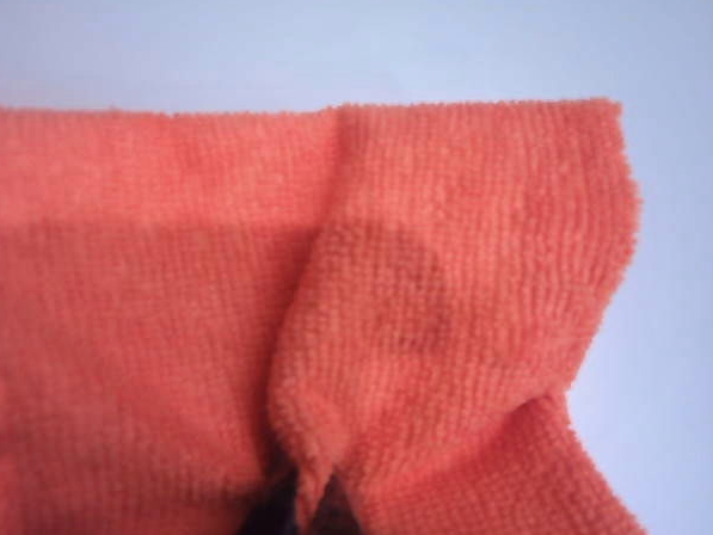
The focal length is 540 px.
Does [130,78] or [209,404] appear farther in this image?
[130,78]

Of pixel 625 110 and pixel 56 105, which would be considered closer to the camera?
pixel 56 105

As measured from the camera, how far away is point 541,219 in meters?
0.101

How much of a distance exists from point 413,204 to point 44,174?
70 mm

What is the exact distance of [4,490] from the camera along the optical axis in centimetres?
9.5

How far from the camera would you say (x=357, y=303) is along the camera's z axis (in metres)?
0.099

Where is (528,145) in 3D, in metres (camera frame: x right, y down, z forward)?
(0.033, -0.024, 0.104)

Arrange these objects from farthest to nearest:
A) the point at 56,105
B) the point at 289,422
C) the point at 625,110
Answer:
the point at 625,110
the point at 56,105
the point at 289,422

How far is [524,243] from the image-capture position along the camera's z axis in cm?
10.1

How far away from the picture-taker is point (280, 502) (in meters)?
0.085

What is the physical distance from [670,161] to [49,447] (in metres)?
0.163

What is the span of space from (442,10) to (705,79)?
83 mm

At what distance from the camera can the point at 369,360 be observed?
98mm

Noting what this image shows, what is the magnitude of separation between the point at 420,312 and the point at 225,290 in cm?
3.7

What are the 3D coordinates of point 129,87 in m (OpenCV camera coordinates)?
(-0.051, -0.040, 0.122)

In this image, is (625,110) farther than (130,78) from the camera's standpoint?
Yes

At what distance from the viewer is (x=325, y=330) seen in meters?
0.099

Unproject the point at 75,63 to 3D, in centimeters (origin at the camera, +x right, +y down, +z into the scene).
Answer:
(-6.2, -4.5, 12.0)

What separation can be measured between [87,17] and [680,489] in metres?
0.175

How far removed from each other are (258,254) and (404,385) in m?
0.037

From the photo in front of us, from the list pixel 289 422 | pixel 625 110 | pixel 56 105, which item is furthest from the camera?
pixel 625 110

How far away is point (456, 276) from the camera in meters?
0.099

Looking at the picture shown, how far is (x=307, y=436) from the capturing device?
0.092m
